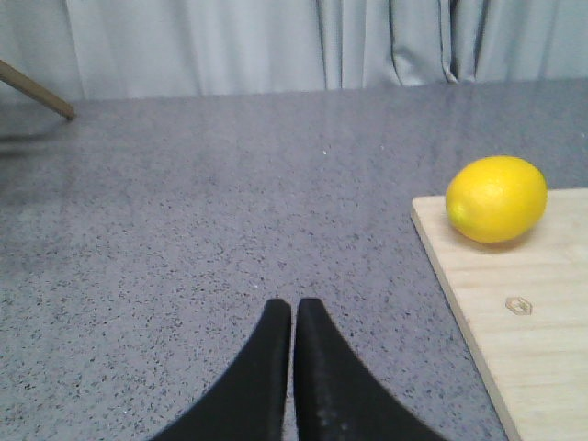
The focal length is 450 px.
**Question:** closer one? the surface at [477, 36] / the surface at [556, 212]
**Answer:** The surface at [556, 212]

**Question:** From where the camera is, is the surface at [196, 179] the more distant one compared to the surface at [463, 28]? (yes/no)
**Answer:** No

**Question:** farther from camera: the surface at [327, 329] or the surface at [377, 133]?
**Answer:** The surface at [377, 133]

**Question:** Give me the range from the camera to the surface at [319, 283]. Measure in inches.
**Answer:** About 14.5 inches

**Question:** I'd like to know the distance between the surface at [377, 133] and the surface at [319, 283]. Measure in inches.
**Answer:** About 11.2 inches

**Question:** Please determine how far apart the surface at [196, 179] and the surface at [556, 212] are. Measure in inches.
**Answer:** About 14.2 inches

